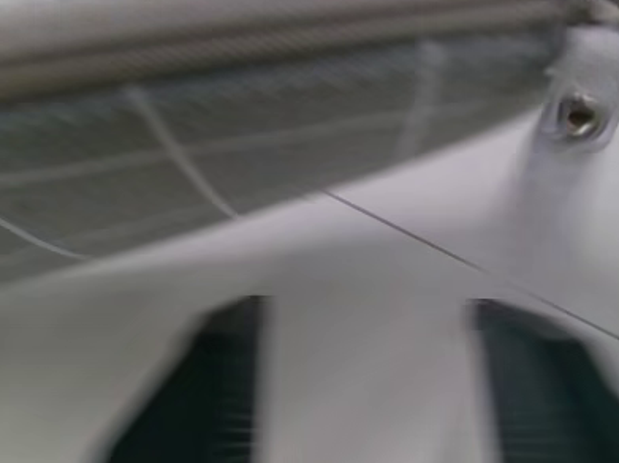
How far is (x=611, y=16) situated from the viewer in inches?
3.70

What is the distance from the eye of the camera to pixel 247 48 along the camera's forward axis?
3.40 inches

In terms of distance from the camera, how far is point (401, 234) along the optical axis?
0.221 meters

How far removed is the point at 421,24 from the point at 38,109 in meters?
0.054

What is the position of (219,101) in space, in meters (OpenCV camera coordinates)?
(-0.013, -0.018, 0.091)

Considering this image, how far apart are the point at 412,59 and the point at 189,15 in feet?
0.111

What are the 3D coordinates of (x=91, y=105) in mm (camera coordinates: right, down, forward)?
(-29, -17, 85)

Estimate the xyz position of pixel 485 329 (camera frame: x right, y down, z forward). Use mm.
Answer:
(27, 15, 96)

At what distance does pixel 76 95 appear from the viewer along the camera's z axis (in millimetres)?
83

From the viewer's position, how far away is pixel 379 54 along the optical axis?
94 mm

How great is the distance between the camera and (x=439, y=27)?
93mm

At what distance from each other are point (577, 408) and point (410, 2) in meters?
0.059

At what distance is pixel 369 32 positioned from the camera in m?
0.091

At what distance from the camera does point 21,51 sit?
0.079 m

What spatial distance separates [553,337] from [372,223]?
0.142m

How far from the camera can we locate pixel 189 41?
0.272ft
